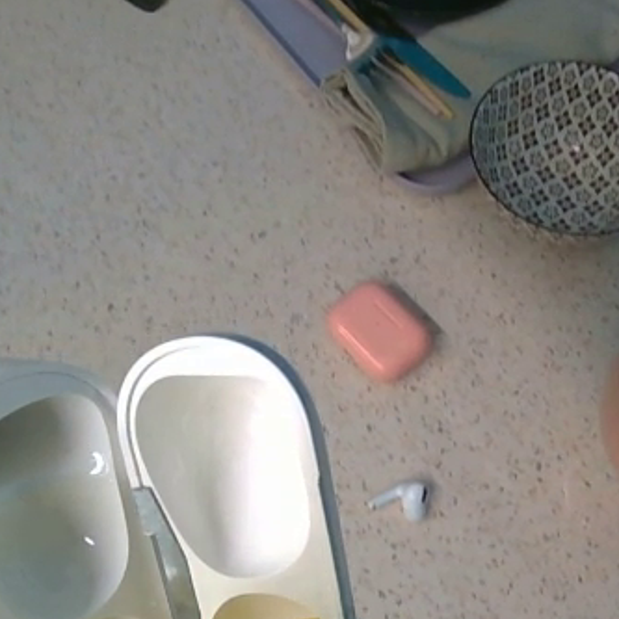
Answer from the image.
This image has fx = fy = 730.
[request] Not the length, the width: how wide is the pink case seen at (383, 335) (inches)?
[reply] 1.6 inches.
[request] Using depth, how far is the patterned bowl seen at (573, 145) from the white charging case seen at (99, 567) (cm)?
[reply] 44.8 centimeters.
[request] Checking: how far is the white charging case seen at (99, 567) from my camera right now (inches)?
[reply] 3.4 inches.
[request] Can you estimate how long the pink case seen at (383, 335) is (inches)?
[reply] 2.3 inches.
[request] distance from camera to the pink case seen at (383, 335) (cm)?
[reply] 41.9 centimeters.
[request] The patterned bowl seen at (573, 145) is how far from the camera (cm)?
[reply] 45.8 centimeters.
